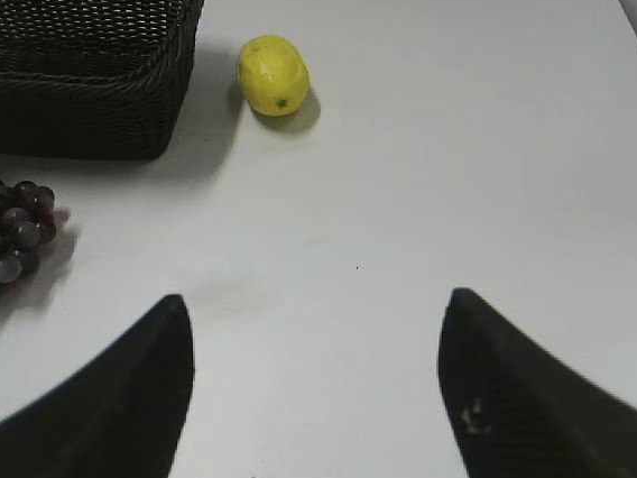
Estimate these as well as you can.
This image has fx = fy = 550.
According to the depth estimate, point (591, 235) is 36.0 cm from the camera.
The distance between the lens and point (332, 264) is 37.2 cm.
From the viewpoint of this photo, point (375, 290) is 35.7 cm away.
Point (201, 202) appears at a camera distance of 41.4 cm.
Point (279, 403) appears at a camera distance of 32.5 cm.
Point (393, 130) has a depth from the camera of 43.6 cm.
